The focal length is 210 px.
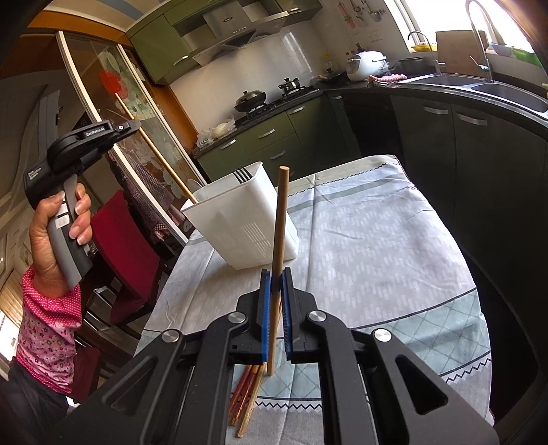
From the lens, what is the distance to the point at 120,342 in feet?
4.946

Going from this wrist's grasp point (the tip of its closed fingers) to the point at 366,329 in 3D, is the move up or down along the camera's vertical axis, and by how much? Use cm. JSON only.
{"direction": "down", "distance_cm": 8.2}

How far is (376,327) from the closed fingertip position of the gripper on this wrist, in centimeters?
16.0

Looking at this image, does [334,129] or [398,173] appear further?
[334,129]

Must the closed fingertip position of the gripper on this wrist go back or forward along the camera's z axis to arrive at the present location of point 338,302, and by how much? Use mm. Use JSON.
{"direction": "forward", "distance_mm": 122}

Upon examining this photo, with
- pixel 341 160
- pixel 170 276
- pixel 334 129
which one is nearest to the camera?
pixel 170 276

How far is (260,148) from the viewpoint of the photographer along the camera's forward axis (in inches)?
68.62

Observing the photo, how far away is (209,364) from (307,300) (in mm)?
52

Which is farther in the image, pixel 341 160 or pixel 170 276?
pixel 341 160

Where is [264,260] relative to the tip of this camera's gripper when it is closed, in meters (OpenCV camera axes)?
(-0.015, 0.023, 0.235)

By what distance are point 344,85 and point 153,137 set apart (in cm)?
141.3

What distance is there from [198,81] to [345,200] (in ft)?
7.237

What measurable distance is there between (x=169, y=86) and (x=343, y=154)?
6.563 feet

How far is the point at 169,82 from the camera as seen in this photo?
164.1cm

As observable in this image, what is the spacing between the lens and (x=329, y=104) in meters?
1.559

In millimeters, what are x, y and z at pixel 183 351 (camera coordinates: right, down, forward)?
(-32, 46, 62)

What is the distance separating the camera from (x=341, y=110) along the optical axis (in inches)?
56.18

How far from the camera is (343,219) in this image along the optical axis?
1.190ft

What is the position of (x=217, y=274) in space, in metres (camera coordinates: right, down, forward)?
(-0.112, 0.100, 0.416)

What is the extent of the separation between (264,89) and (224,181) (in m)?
2.067

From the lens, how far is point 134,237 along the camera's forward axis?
113.6 cm

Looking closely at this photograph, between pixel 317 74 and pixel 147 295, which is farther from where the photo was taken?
pixel 317 74

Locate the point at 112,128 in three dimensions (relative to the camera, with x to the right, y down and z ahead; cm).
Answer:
(-19.7, -12.0, 18.3)

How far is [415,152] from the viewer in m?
0.838

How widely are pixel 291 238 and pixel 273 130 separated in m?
1.567

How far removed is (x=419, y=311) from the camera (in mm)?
185

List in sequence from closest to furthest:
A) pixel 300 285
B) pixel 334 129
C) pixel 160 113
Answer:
1. pixel 300 285
2. pixel 160 113
3. pixel 334 129
